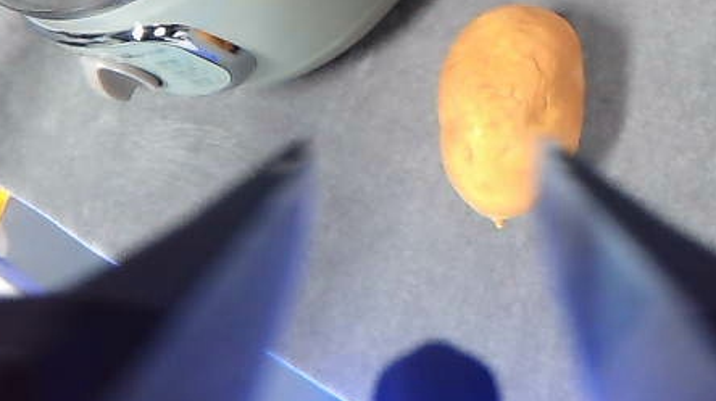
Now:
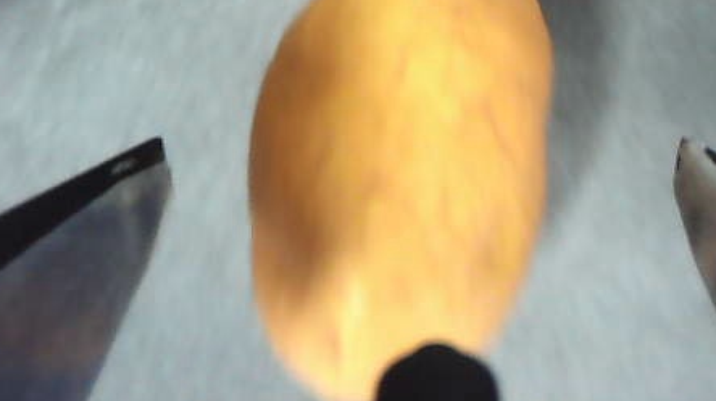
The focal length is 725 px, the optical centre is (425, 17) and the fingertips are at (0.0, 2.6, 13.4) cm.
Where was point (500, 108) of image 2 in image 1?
[538, 57]
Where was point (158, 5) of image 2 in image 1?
[406, 71]
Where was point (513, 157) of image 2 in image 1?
[545, 74]
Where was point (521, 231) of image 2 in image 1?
[551, 108]
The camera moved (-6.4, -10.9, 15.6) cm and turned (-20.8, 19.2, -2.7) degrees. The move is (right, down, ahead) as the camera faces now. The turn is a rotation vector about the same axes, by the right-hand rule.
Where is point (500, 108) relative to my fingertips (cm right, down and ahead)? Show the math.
In image 1: (538, 57)
Lens distortion: small
Corrected for the turn = (538, 57) rotated by (20.8, -19.2, 2.7) degrees = (294, -217)
Disparity in y = -217 - 108 = -325 px
Pixels from centre = -217 - 17 = -234 px
Depth = (focal length * move down - pixels from centre * move ahead) / disparity = (725 * (-10.9) - (-234) * 15.6) / (-325) = (-7902.5 - (-3650.4)) / (-325) = -4252.1 / (-325) = 13.1 cm
Right of the camera = (x - centre x) * depth / focal length = (500 - 425) * 13.1 / 725 = 1.4 cm
Down from the camera = (y - centre y) * depth / focal length = (108 - 17) * 13.1 / 725 = 1.6 cm
From the fingertips = (right, down, depth) - fingertips = (1.4, 1.6, 13.1) - (0.0, 2.6, 13.4) = (1.4, -1.0, -0.3) cm
Between the fingers? yes
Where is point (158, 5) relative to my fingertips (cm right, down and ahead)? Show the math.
In image 1: (406, 71)
Lens distortion: small
Corrected for the turn = (406, 71) rotated by (20.8, -19.2, 2.7) degrees = (146, -214)
Disparity in y = -214 - 5 = -219 px
Pixels from centre = -214 - 17 = -231 px
Depth = (focal length * move down - pixels from centre * move ahead) / disparity = (725 * (-10.9) - (-231) * 15.6) / (-219) = (-7902.5 - (-3603.6)) / (-219) = -4298.9 / (-219) = 19.6 cm
Right of the camera = (x - centre x) * depth / focal length = (158 - 425) * 19.6 / 725 = -7.2 cm
Down from the camera = (y - centre y) * depth / focal length = (5 - 17) * 19.6 / 725 = -0.3 cm
From the fingertips = (right, down, depth) - fingertips = (-7.2, -0.3, 19.6) - (0.0, 2.6, 13.4) = (-7.2, -2.9, 6.2) cm
Between the fingers? no
